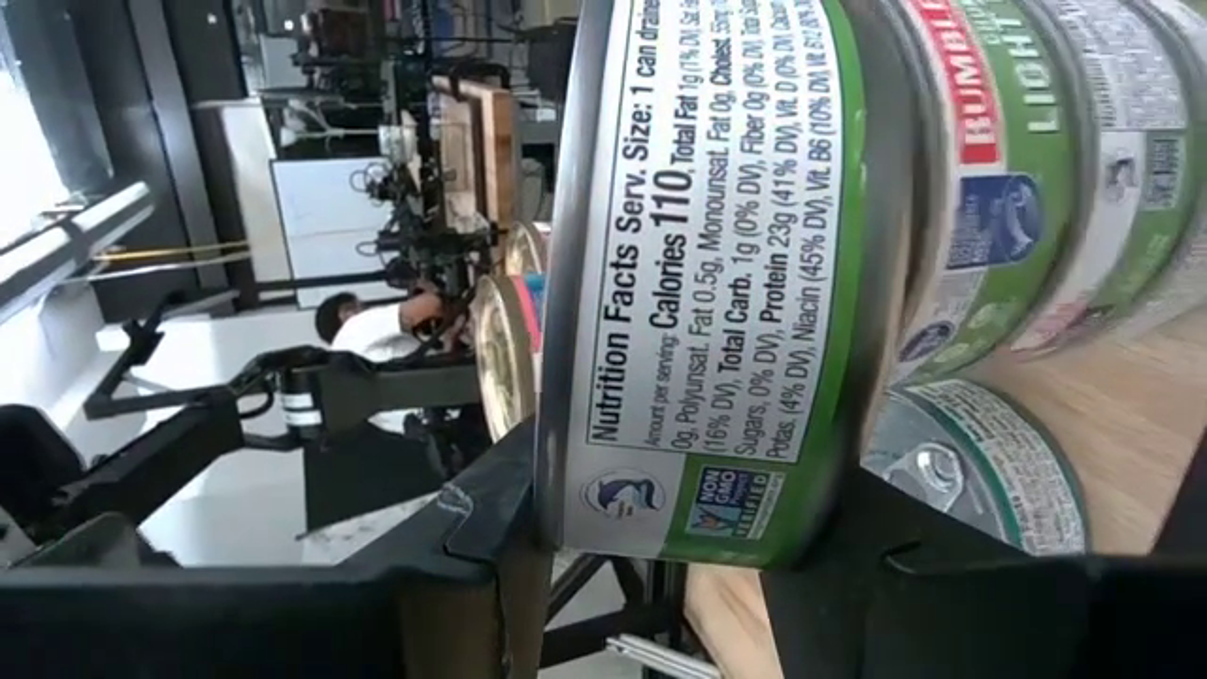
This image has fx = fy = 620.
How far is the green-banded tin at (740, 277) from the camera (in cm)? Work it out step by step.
Real size ≈ 3.5 cm
Edge pixels: (553, 264), (901, 290)
Size in pixels = sqrt((901 - 553)^2 + (290 - 264)^2) = 349 px
Depth = focal length * real size / size in pixels = 620 * 3.5 / 349 = 6.2 cm
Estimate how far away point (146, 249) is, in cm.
372.0
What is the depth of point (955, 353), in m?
0.11
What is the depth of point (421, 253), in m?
1.63
